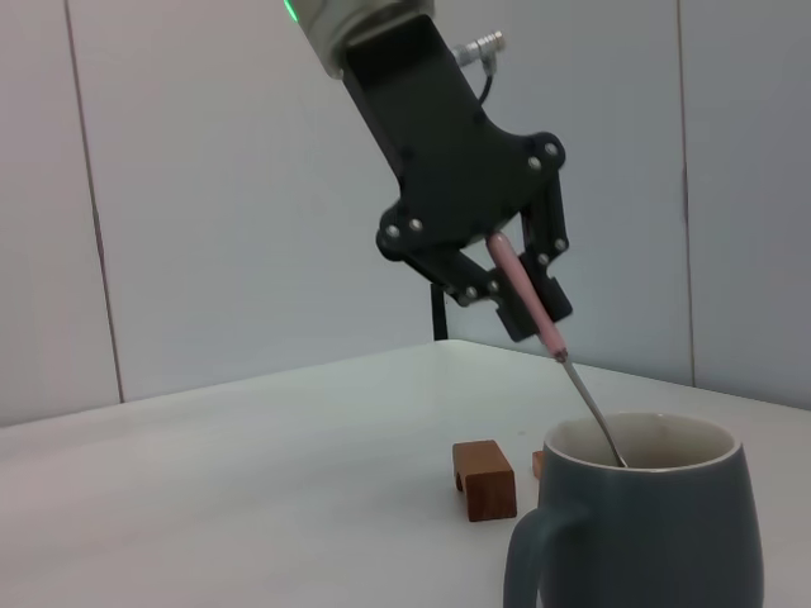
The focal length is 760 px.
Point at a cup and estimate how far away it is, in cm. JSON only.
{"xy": [659, 532], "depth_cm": 28.7}
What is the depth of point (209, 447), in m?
0.669
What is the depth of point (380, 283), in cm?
102.9
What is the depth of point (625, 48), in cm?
73.3
